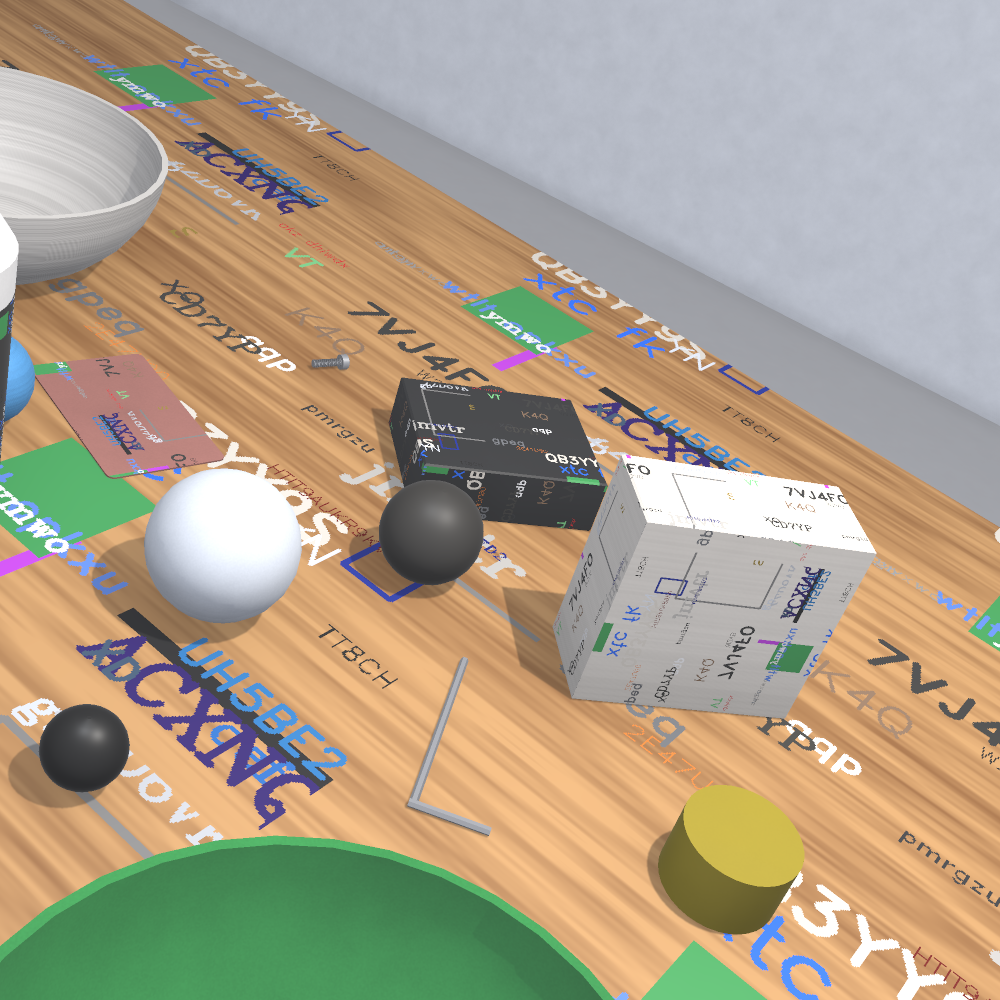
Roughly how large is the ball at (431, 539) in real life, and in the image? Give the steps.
Physical span: about 4.2 cm
Edge pixels: (431, 480), (431, 584)
Span in pixels = 584 - 480 = 104 px
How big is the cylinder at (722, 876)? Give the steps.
Physical span: about 4.9 cm
Edge pixels: (698, 922), (763, 798)
Span in pixels = sqrt((763 - 698)^2 + (922 - 798)^2) = 140 px
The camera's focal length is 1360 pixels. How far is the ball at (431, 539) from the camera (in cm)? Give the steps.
Depth = focal length * physical span / span in pixels = 1360 * 4.2 / 104 = 54.9 cm
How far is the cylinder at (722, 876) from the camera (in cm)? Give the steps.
Depth = focal length * physical span / span in pixels = 1360 * 4.9 / 140 = 47.6 cm
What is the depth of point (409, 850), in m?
0.45
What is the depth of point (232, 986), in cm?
36.9
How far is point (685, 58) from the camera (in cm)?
311.8
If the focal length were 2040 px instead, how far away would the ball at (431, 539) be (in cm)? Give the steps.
Depth = focal length * physical span / span in pixels = 2040 * 4.2 / 104 = 82.4 cm
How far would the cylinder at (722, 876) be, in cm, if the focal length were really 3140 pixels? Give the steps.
Depth = focal length * physical span / span in pixels = 3140 * 4.9 / 140 = 109.9 cm
